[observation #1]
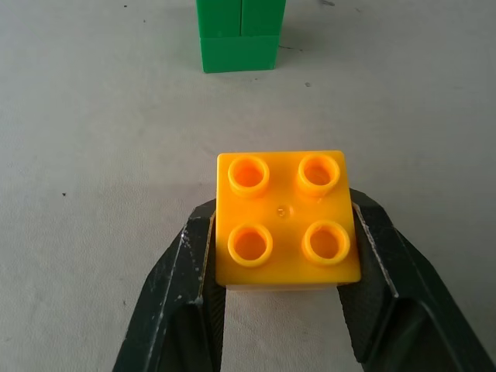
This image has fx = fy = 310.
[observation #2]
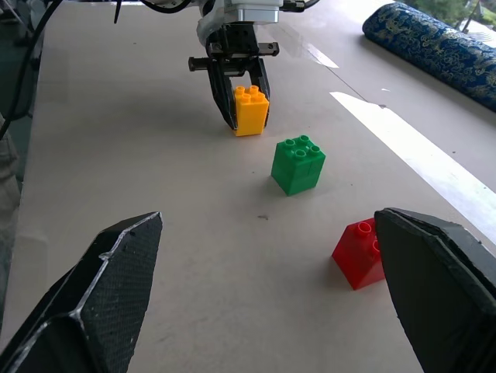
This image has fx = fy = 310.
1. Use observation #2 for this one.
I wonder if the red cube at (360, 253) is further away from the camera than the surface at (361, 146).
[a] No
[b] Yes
a
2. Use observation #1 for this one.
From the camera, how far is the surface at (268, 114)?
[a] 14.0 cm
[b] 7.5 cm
a
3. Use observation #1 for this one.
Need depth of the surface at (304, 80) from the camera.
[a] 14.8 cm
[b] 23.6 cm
a
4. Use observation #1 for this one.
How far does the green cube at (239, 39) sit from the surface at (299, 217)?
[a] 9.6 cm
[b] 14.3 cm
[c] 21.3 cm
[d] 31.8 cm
a
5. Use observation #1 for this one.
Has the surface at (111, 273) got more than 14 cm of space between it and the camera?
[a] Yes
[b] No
b
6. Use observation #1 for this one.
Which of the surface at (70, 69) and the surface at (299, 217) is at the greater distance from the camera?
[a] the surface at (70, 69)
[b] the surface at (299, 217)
a
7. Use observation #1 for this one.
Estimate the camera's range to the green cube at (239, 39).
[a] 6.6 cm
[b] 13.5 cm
b
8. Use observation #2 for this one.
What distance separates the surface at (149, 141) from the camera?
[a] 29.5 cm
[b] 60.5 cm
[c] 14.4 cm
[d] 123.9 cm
a
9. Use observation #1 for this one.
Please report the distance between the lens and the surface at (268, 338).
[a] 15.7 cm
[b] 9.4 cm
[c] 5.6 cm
b
